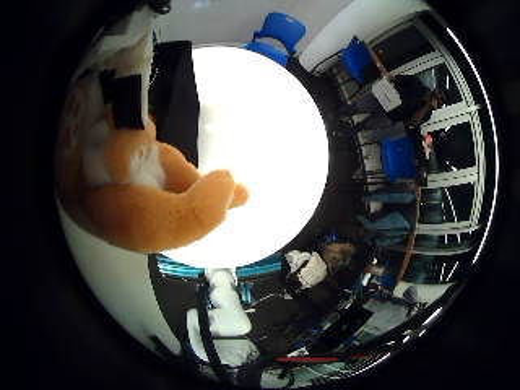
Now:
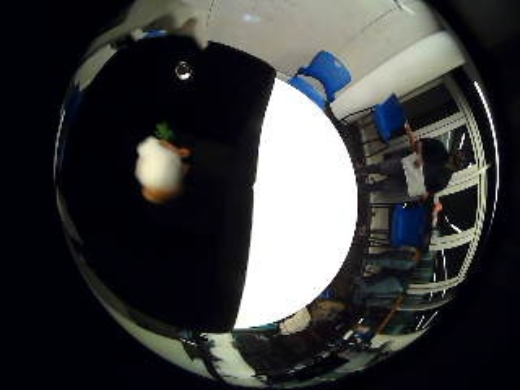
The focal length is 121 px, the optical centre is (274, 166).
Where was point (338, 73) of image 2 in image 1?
[294, 29]
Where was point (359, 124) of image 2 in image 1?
[335, 72]
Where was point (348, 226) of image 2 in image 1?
[319, 151]
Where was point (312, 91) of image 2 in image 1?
[272, 50]
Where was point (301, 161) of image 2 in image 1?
[255, 101]
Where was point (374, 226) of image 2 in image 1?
[369, 168]
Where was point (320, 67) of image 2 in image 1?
[274, 27]
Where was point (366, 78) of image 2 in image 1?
[326, 29]
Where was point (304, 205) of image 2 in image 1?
[265, 133]
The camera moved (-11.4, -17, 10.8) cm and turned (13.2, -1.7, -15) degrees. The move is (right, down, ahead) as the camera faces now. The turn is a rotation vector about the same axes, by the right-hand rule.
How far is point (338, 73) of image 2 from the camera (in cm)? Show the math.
In image 1: (294, 29)
Lens distortion: too large to triangulate
Estimated depth ≈ 91.1 cm
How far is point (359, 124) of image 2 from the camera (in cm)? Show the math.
In image 1: (335, 72)
Lens distortion: too large to triangulate
Estimated depth ≈ 239.7 cm
